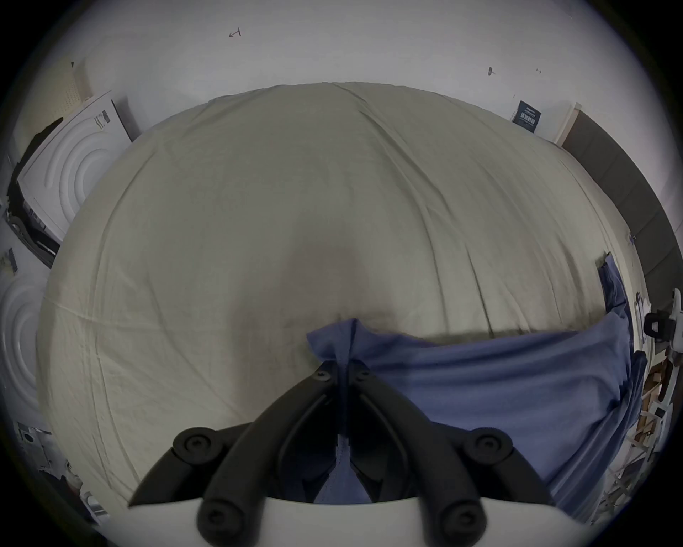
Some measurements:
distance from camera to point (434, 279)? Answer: Depth: 133 millimeters.
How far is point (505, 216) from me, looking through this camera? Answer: 167 millimeters.
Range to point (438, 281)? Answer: It's 132 millimeters away.
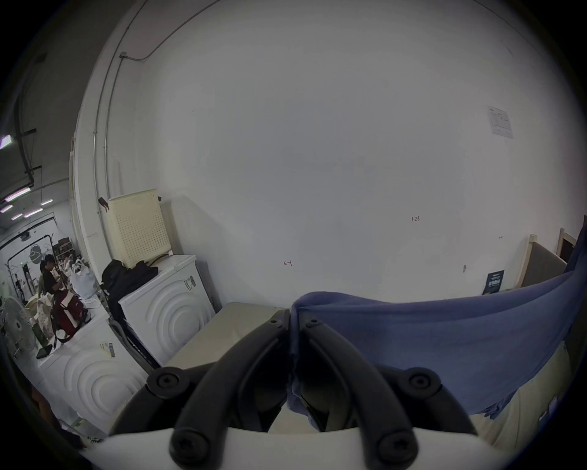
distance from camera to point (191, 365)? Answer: Depth: 540 millimeters.
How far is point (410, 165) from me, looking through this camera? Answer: 591 millimeters.
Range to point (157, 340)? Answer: It's 617 millimeters away.
